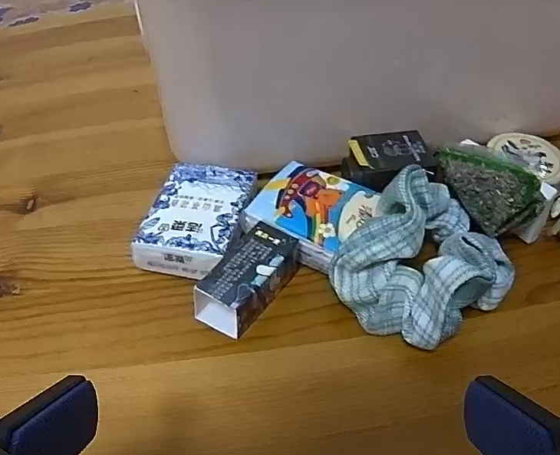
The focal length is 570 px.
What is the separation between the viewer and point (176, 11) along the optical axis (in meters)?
0.25

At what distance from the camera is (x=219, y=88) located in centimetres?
27.7

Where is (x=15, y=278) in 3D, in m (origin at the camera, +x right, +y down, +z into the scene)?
(-0.141, 0.027, 0.282)

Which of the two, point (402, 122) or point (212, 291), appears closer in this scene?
point (212, 291)

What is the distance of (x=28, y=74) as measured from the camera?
1.452ft

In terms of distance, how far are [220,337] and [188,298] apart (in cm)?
2.9

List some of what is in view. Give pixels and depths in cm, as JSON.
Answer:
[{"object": "bin", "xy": [376, 34], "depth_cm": 26.4}]

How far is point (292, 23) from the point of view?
253mm

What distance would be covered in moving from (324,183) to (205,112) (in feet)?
0.23

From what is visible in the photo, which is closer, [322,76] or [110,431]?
[110,431]

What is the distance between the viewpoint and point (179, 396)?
0.23m

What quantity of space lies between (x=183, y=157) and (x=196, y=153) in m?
0.01

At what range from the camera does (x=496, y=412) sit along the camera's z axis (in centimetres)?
11.6

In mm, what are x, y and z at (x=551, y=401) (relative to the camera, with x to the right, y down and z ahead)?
(121, 77, 226)

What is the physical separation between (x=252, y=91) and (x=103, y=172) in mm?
118

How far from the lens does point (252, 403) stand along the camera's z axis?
0.23m

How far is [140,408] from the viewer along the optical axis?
0.23m

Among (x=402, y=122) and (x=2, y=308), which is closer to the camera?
(x=2, y=308)
